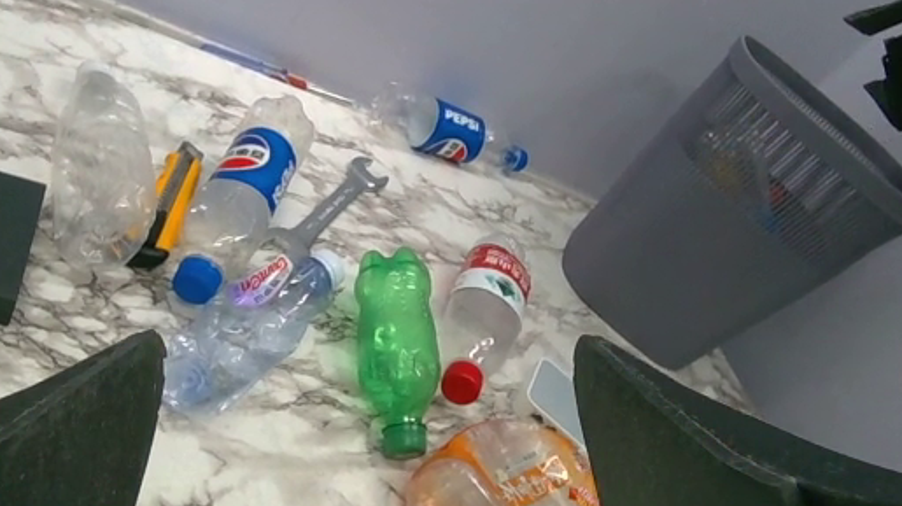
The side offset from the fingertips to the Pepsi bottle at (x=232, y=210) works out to 5 in to the left.
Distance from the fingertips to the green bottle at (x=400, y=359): 14 in.
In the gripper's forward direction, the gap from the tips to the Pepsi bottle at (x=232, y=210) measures 11 in.
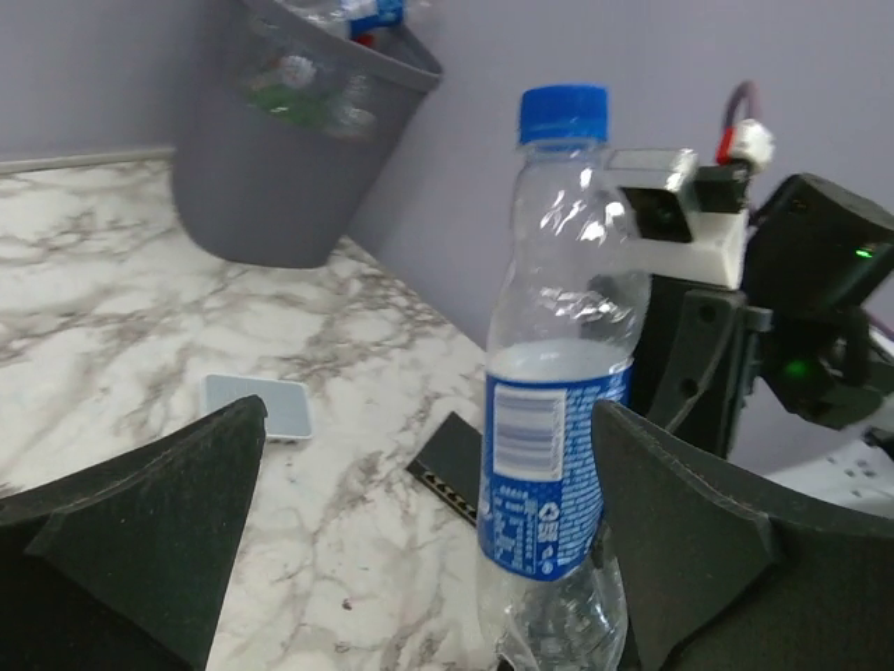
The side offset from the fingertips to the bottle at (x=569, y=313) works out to 2 in to the right.
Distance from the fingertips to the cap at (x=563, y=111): 4 in.
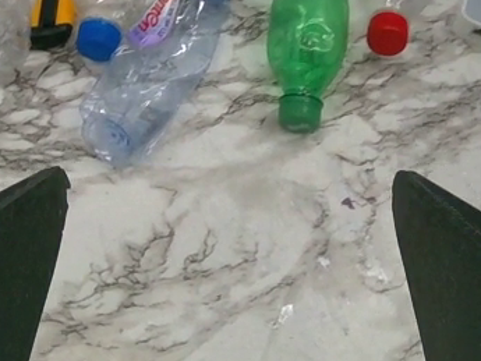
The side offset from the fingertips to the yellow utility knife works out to 6 in to the left.
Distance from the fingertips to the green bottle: 10 in.
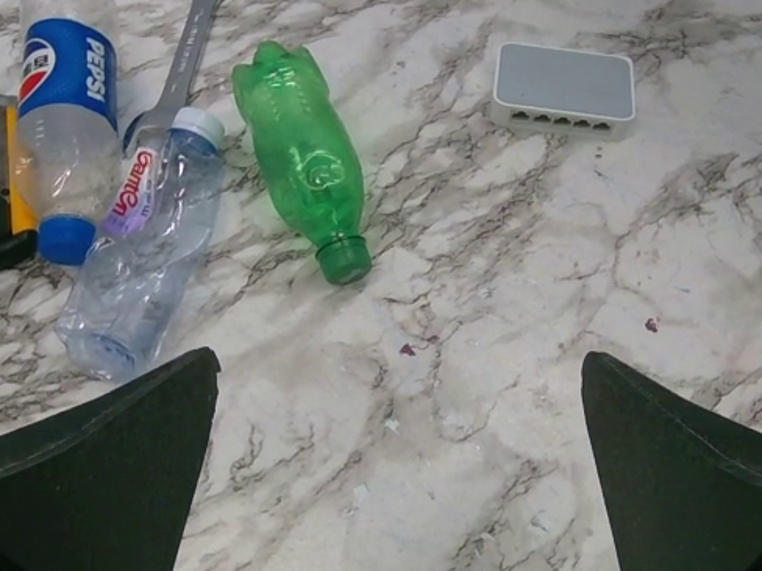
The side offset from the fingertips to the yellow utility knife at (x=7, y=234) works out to 10 in to the left.
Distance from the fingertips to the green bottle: 10 in.
